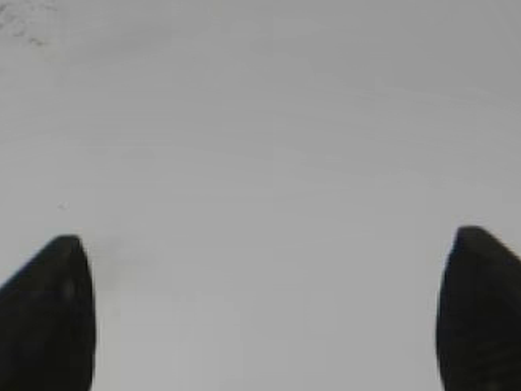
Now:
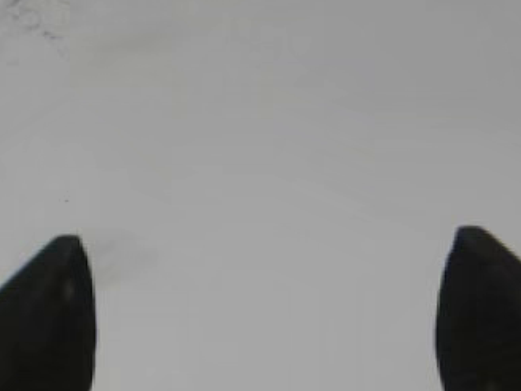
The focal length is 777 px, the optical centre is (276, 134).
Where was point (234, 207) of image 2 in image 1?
[229, 202]
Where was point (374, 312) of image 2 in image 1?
[373, 299]
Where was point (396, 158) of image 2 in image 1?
[388, 144]
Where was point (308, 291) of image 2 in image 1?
[307, 282]
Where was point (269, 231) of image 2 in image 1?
[265, 224]
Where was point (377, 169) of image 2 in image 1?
[369, 156]
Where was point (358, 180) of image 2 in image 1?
[351, 169]
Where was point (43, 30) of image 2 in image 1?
[29, 37]
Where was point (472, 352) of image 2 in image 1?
on the gripper
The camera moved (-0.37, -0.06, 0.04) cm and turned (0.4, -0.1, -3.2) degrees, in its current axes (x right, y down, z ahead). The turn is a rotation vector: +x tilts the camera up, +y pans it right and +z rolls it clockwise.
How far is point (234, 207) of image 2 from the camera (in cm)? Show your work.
Match in image 1: (229, 202)
Lens distortion: small
Corrected for the turn = (229, 202) rotated by (-0.4, 0.1, 3.2) degrees = (226, 205)
Shift in x = 226 − 234 = -8 px, too small to triangulate
Depth by eye ≈ 39.2 cm
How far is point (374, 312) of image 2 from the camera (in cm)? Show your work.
Match in image 1: (373, 299)
Lens distortion: small
Corrected for the turn = (373, 299) rotated by (-0.4, 0.1, 3.2) degrees = (365, 310)
Shift in x = 365 − 374 = -9 px, too small to triangulate
Depth by eye ≈ 35.7 cm
